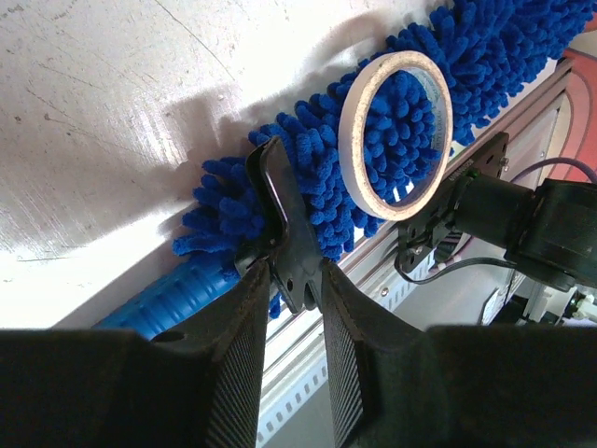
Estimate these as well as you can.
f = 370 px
Q1. So how far away from us is the point at (70,87) in this picture?
A1. Roughly 12.1 cm

Q2. So how far away from us is the point at (411,253) in this picture?
A2. Roughly 35.3 cm

Q3. So how far away from us is the point at (109,248) in this picture?
A3. Roughly 15.2 cm

Q4. So how far away from us is the point at (91,148) in this picture?
A4. Roughly 13.3 cm

Q5. So how far away from us is the point at (395,53) in this picture?
A5. Roughly 18.3 cm

Q6. So how far away from us is the point at (478,203) in this picture?
A6. Roughly 34.9 cm

Q7. The point at (51,169) — depth?
A7. Roughly 12.7 cm

Q8. Could you tell me how far apart the point at (109,248) and the point at (411,253) really are?
A8. Roughly 27.6 cm

